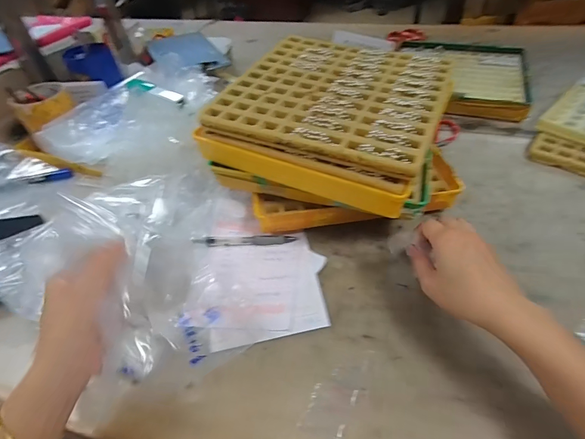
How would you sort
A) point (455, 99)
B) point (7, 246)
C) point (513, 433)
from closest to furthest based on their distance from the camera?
point (513, 433) → point (7, 246) → point (455, 99)

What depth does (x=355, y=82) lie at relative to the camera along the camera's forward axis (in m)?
0.441

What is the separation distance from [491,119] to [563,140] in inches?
4.45

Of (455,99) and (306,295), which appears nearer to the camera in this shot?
(306,295)

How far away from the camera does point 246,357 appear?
340mm

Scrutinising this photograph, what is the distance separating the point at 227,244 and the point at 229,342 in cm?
13.3

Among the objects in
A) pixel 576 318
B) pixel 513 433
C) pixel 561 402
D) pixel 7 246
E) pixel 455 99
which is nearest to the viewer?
pixel 561 402

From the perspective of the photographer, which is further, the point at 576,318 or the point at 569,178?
the point at 569,178

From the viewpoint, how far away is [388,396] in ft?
1.021

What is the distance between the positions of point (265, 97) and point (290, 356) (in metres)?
0.305

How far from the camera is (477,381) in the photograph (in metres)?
0.312

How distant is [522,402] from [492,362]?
0.037m

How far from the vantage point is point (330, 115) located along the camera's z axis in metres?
0.389

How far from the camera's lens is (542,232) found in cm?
42.5

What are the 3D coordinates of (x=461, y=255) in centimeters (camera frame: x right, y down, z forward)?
(14.8, 3.1, 29.6)

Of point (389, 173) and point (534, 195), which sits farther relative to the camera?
point (534, 195)

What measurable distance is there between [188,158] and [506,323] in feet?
1.593

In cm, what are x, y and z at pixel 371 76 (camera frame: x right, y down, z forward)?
(10.6, -19.0, 45.1)

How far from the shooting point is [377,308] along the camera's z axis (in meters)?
0.374

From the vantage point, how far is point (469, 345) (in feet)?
1.096

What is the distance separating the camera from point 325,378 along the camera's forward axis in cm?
32.2

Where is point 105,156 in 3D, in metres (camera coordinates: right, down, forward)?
(-0.272, -0.091, 0.493)

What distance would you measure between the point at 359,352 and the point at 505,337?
13.2cm
